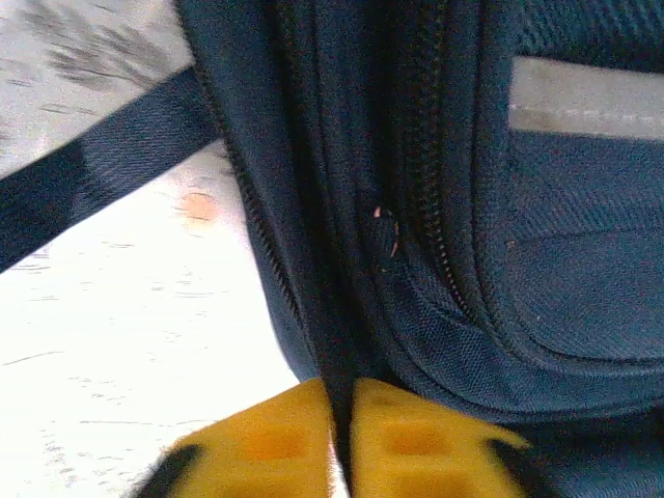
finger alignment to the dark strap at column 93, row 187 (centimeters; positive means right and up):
-9.0, 2.9
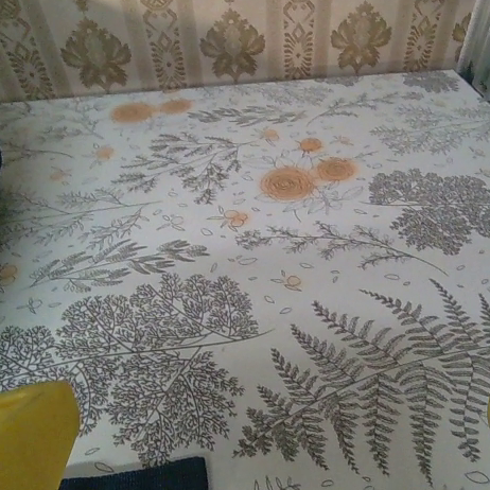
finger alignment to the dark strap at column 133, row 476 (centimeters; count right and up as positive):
-6.0, -8.7
